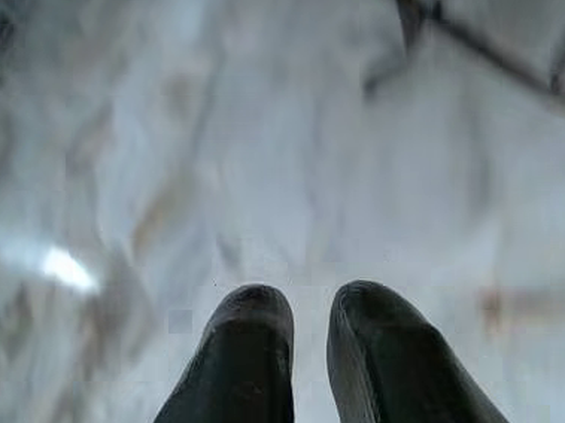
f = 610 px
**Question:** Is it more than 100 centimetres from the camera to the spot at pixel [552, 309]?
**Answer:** No.

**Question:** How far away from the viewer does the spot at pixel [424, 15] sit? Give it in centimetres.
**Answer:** Around 77.5 centimetres.

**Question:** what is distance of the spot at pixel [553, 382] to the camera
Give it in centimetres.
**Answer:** Around 77.2 centimetres.

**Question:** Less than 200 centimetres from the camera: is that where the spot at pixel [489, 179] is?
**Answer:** Yes.

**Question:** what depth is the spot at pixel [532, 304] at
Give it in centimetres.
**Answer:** Around 82.7 centimetres.

